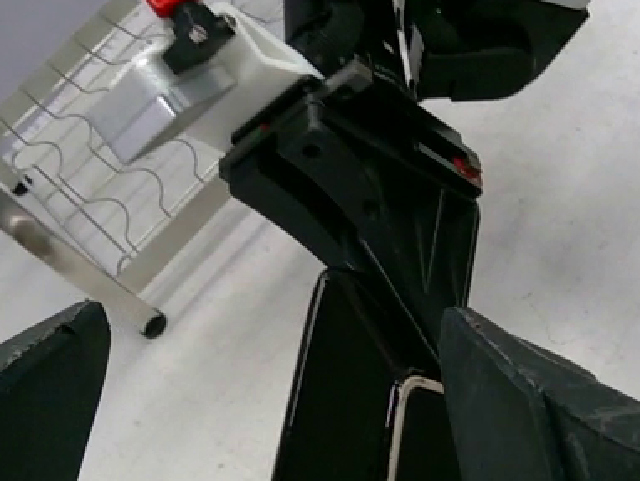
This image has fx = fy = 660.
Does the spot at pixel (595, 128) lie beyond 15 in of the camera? Yes.
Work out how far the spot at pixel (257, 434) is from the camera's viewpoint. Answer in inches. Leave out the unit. 17.9
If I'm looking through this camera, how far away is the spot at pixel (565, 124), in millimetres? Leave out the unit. 494
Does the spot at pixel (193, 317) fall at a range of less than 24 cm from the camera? No.
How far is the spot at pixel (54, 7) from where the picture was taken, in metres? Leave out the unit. 0.684
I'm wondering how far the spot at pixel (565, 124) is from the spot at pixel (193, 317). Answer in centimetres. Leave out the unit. 32.0
